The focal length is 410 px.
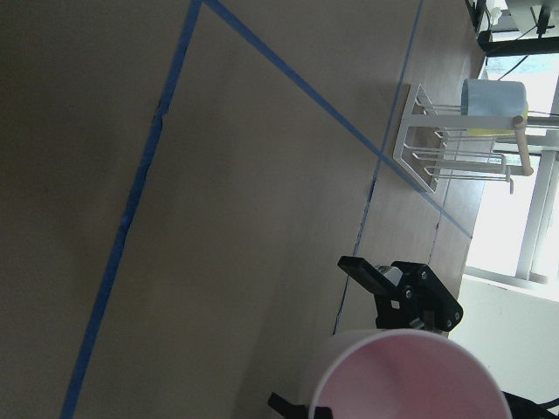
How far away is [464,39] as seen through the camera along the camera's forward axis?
2.828 ft

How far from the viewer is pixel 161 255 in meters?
0.328

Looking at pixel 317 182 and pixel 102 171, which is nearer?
pixel 102 171

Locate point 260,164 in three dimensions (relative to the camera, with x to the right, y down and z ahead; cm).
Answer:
(-1.9, -4.7, 40.6)

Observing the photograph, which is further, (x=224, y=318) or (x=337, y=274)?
(x=337, y=274)

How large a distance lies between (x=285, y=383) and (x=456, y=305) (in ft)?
0.791

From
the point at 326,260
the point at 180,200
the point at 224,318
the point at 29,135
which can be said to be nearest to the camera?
the point at 29,135

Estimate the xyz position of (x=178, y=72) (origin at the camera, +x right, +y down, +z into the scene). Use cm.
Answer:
(-7.8, -10.6, 31.1)

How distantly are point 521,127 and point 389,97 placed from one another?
18.6 cm

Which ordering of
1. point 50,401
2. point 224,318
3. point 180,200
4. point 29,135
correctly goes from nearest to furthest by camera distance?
point 29,135
point 50,401
point 180,200
point 224,318

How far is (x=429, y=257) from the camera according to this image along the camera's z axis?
0.937 metres

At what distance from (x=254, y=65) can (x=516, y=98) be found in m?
0.444

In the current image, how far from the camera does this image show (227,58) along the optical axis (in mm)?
347

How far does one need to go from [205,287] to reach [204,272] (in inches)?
0.59

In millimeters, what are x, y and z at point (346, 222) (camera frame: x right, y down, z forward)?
(94, 15, 577)

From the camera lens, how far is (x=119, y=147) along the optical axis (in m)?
0.283

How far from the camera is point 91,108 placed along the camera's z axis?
26.3 cm

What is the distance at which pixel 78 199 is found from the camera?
26.7cm

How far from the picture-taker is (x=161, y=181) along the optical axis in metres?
0.316

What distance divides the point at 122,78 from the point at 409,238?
25.72 inches

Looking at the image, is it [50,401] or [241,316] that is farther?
[241,316]

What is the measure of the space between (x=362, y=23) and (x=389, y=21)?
0.270 ft

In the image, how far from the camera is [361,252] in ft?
2.080
